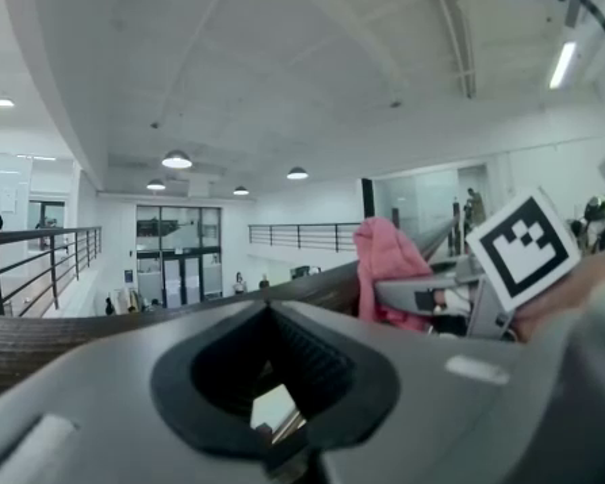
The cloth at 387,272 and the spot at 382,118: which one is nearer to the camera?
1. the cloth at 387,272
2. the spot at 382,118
1
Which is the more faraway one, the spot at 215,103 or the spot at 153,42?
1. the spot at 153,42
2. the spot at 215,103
2
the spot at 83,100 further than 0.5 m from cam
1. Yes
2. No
1
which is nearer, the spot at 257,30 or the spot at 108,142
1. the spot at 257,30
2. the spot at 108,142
1
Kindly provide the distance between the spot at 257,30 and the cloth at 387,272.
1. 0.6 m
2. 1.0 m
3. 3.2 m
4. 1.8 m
3
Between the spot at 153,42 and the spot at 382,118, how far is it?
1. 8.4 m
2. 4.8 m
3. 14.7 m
2
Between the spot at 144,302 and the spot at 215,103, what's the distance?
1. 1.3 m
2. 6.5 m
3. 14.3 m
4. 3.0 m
2
